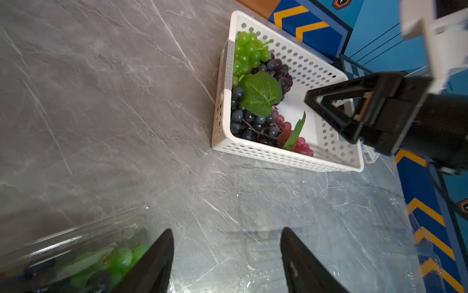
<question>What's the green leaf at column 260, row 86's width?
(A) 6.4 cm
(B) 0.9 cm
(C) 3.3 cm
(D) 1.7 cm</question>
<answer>A</answer>
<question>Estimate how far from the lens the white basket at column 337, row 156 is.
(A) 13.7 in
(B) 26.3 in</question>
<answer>A</answer>
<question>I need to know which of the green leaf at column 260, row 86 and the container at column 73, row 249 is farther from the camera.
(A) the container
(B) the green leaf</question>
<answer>B</answer>
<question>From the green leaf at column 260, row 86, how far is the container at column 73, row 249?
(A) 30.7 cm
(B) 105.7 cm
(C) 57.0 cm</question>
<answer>A</answer>
